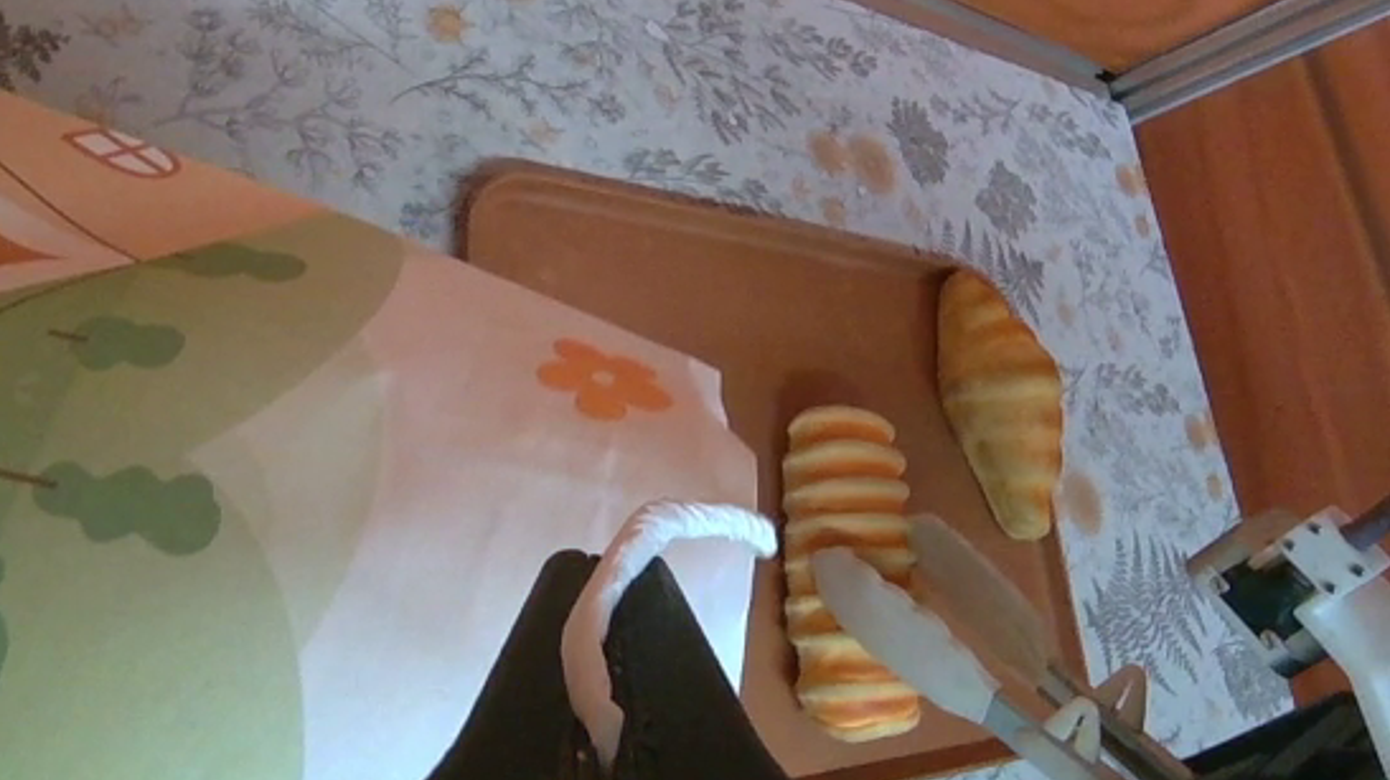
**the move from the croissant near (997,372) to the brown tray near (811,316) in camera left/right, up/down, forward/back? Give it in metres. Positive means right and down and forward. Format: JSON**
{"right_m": -0.105, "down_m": -0.031, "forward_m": -0.012}

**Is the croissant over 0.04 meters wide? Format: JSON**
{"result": true}

